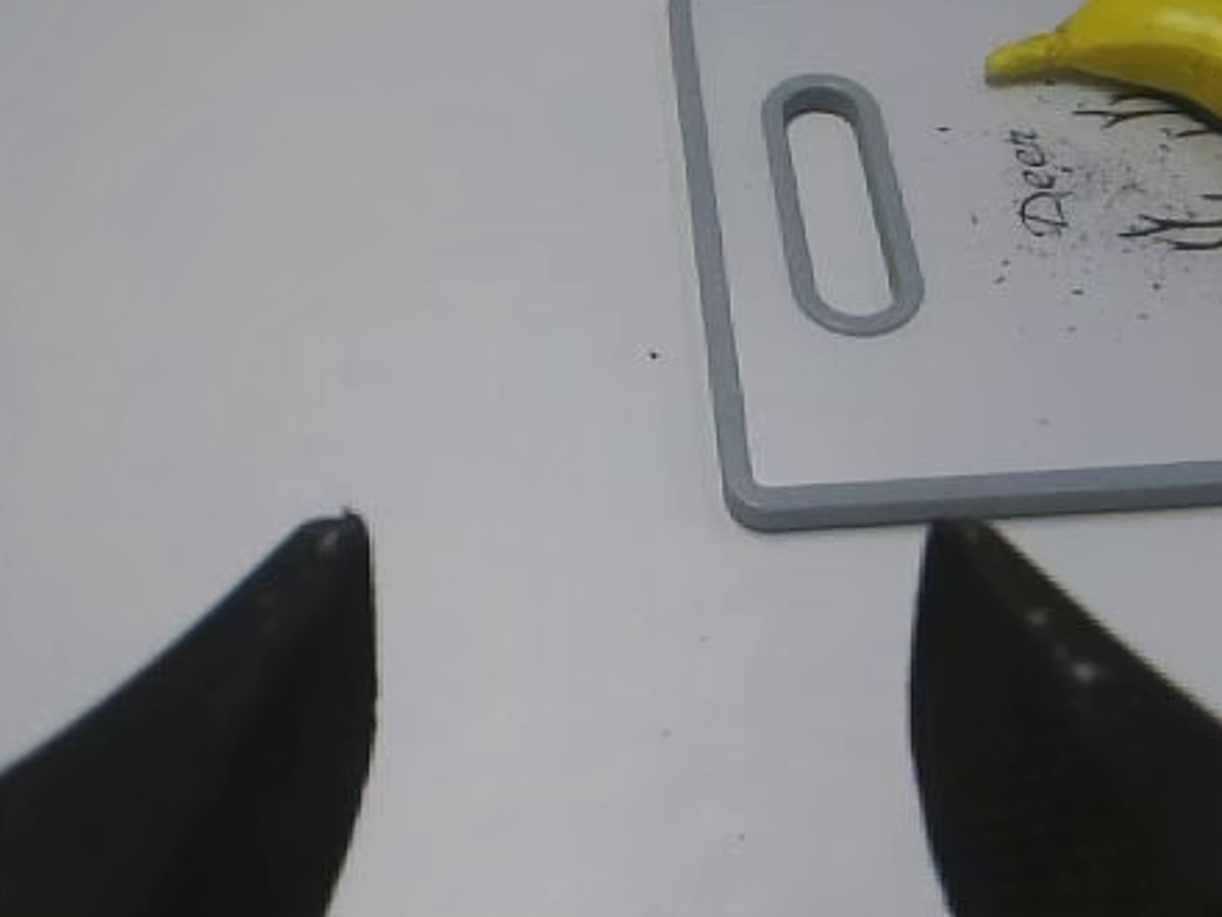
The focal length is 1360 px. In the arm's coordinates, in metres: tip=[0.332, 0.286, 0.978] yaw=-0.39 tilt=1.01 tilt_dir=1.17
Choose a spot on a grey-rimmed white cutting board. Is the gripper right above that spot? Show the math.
Grey-rimmed white cutting board: at (1076, 343)
Spot straight below the gripper: below the image
Offset right in the image ≈ 0.131 m
Offset up in the image ≈ 0.175 m
Image right, in the arm's axes = (cos(yaw), sin(yaw)) = (cos(-0.39), sin(-0.39)) = (0.925, -0.380)
Image up, in the arm's axes = (-sin(yaw), cos(yaw)) = (0.380, 0.925)
Move = offset right × image right + offset up × image up = 0.131 × (0.925, -0.380) + 0.175 × (0.380, 0.925) = (0.188, 0.112) m
Goal = tip + move = (0.332, 0.286) + (0.188, 0.112) = (0.520, 0.398) m
Length of the move = √(0.188² + 0.112²) = 0.219 m
Lined up (within 0.02 m)? 0.219 ≥ 0.02, so no
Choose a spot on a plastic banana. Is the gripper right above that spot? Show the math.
Plastic banana: at (1212, 48)
Spot straight below the gripper: below the image
Offset right in the image ≈ 0.185 m
Offset up in the image ≈ 0.271 m
Image right, in the arm's axes = (cos(yaw), sin(yaw)) = (cos(-0.39), sin(-0.39)) = (0.925, -0.380)
Image up, in the arm's axes = (-sin(yaw), cos(yaw)) = (0.380, 0.925)
Move = offset right × image right + offset up × image up = 0.185 × (0.925, -0.380) + 0.271 × (0.380, 0.925) = (0.274, 0.180) m
Goal = tip + move = (0.332, 0.286) + (0.274, 0.180) = (0.606, 0.466) m
Length of the move = √(0.274² + 0.180²) = 0.328 m
Lined up (within 0.02 m)? 0.328 ≥ 0.02, so no
